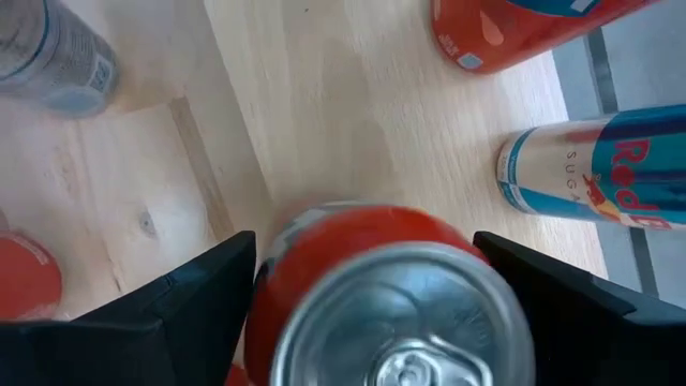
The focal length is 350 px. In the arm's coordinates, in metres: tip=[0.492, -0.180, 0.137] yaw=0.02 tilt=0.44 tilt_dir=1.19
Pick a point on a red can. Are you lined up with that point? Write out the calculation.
Red can: at (387, 307)
Where the gripper would land: (374, 248)
Offset right in the image ≈ -0.009 m, after correcting for the viewing angle (in raw pixels, the point is right of the landing spot)
Offset up in the image ≈ -0.006 m
Image right, in the arm's axes = (cos(yaw), sin(yaw)) = (cos(0.02), sin(0.02)) = (1.000, 0.020)
Image up, in the arm's axes = (-sin(yaw), cos(yaw)) = (-0.020, 1.000)
Move = offset right × image right + offset up × image up = -0.009 × (1.000, 0.020) + (-0.006) × (-0.020, 1.000) = (-0.009, -0.006) m
Goal = tip + move = (0.492, -0.180) + (-0.009, -0.006) = (0.483, -0.186) m
Distance to move = √((-0.009)² + (-0.006)²) = 0.011 m
Lined up (within 0.02 m)? 0.011 < 0.02, so yes
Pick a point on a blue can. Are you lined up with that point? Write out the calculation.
Blue can: at (594, 171)
Where the gripper would land: (374, 248)
Offset right in the image ≈ 0.104 m
Offset up in the image ≈ 0.028 m
Image right, in the arm's axes = (cos(yaw), sin(yaw)) = (cos(0.02), sin(0.02)) = (1.000, 0.020)
Image up, in the arm's axes = (-sin(yaw), cos(yaw)) = (-0.020, 1.000)
Move = offset right × image right + offset up × image up = 0.104 × (1.000, 0.020) + 0.028 × (-0.020, 1.000) = (0.103, 0.030) m
Goal = tip + move = (0.492, -0.180) + (0.103, 0.030) = (0.595, -0.150) m
Distance to move = √(0.103² + 0.030²) = 0.107 m
Lined up (within 0.02 m)? 0.107 ≥ 0.02, so no
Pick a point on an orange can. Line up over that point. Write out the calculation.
Orange can: at (491, 32)
Where the gripper would land: (374, 248)
Offset right in the image ≈ 0.067 m
Offset up in the image ≈ 0.094 m
Image right, in the arm's axes = (cos(yaw), sin(yaw)) = (cos(0.02), sin(0.02)) = (1.000, 0.020)
Image up, in the arm's axes = (-sin(yaw), cos(yaw)) = (-0.020, 1.000)
Move = offset right × image right + offset up × image up = 0.067 × (1.000, 0.020) + 0.094 × (-0.020, 1.000) = (0.065, 0.095) m
Goal = tip + move = (0.492, -0.180) + (0.065, 0.095) = (0.557, -0.085) m
Distance to move = √(0.065² + 0.095²) = 0.115 m
Lined up already (within 0.02 m)? 0.115 ≥ 0.02, so no
